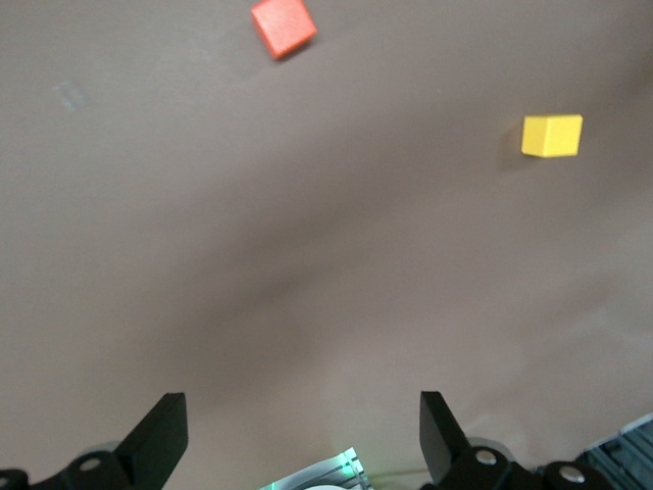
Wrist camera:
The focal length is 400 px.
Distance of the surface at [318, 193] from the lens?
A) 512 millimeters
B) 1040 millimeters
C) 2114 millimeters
A)
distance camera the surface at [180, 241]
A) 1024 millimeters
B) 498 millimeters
B)
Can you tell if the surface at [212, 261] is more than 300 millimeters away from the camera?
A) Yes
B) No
A)
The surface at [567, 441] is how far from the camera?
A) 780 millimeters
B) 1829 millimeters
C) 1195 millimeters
A)
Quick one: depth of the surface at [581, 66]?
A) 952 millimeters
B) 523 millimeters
B)
